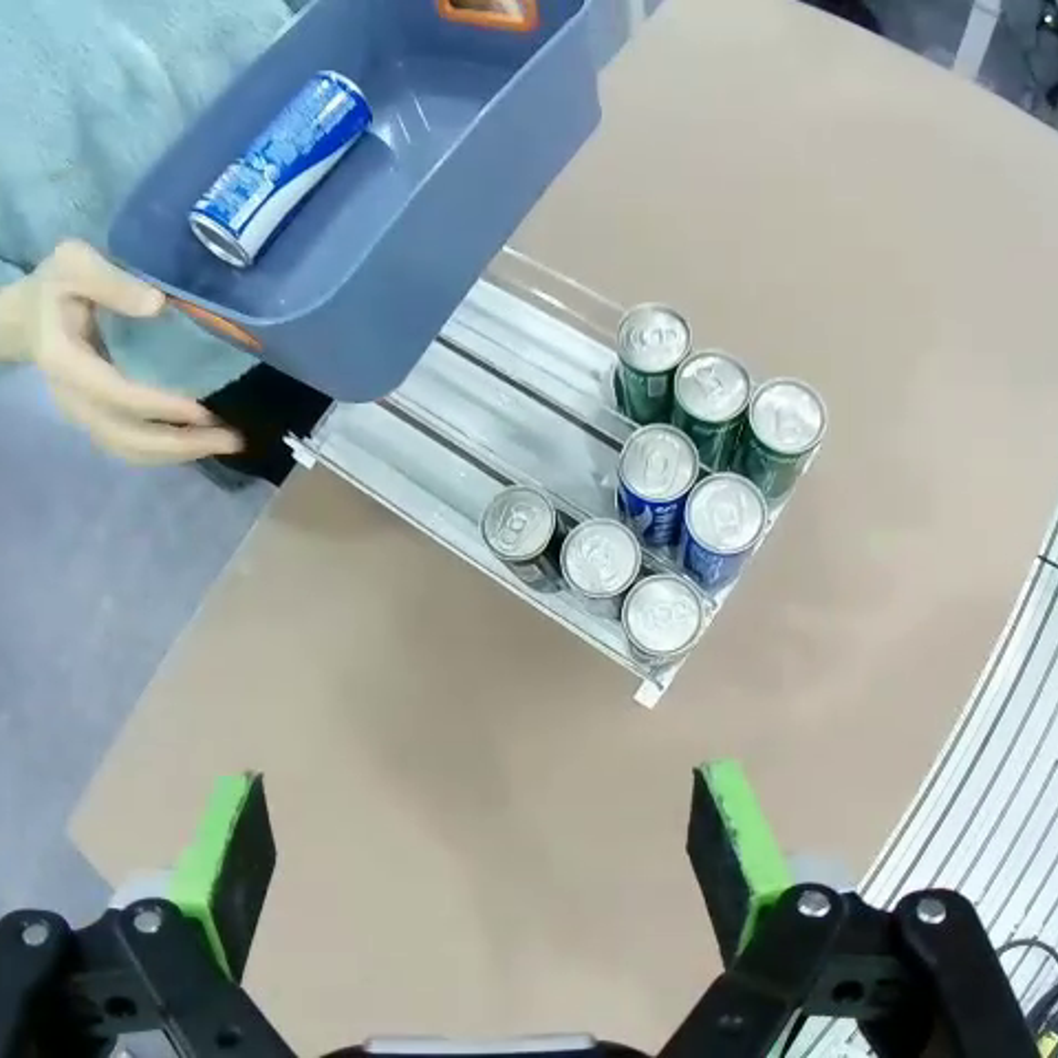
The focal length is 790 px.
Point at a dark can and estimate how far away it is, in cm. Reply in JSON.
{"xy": [710, 380], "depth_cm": 49.9}
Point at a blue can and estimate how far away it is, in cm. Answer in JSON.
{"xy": [318, 126], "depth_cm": 43.8}
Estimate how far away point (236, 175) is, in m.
0.428
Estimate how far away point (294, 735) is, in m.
0.646
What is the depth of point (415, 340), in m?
0.421
